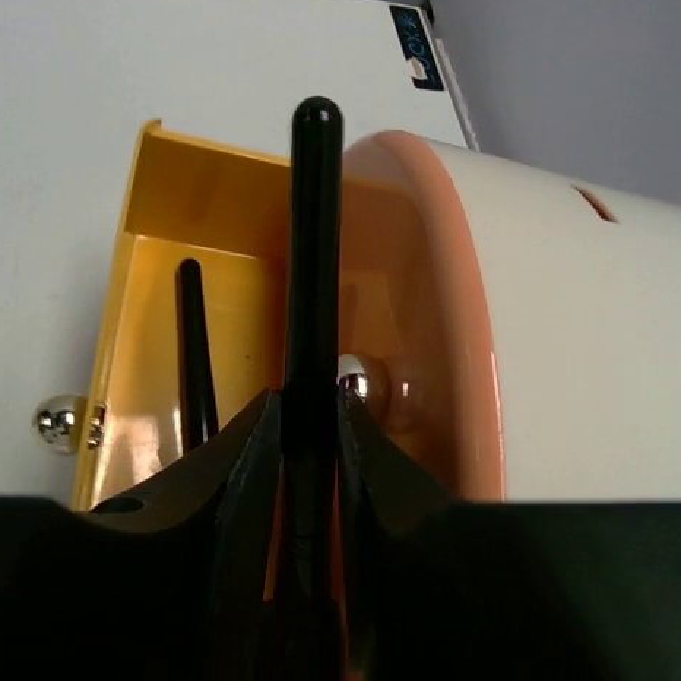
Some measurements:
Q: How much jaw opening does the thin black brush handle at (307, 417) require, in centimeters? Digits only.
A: 1.1
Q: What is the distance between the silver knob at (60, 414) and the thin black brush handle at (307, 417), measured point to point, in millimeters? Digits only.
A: 110
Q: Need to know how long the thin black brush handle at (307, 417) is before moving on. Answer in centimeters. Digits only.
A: 10.9
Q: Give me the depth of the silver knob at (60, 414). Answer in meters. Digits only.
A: 0.197
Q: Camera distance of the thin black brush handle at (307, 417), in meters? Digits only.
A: 0.131
